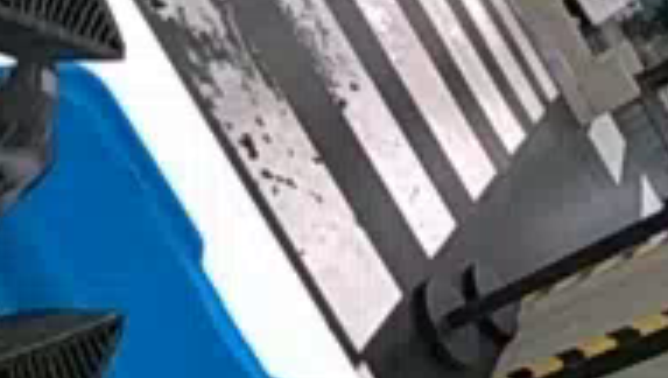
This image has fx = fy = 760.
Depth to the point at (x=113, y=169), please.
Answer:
1.3 ft
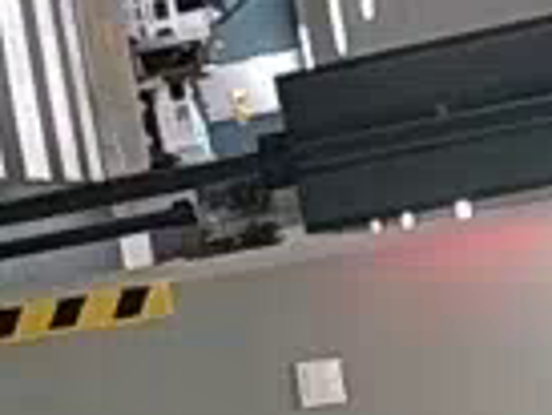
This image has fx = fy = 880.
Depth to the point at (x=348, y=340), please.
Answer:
8.2 ft
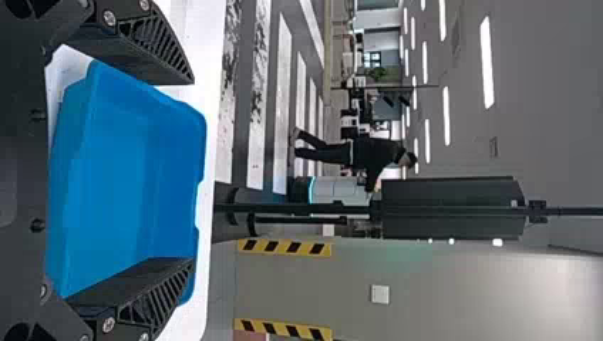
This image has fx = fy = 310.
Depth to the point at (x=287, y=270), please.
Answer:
8.1 ft
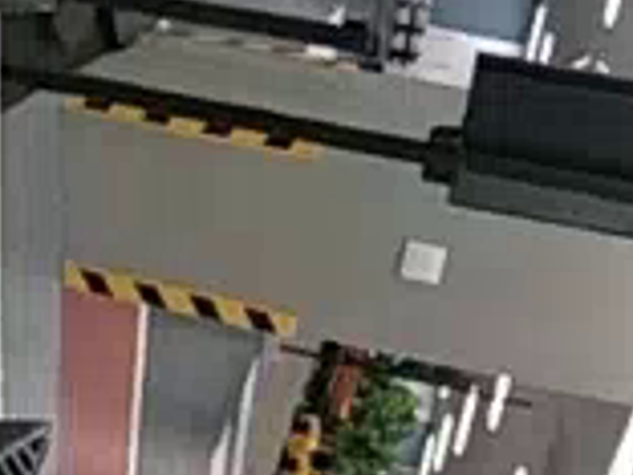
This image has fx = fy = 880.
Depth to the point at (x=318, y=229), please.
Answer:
8.9 ft
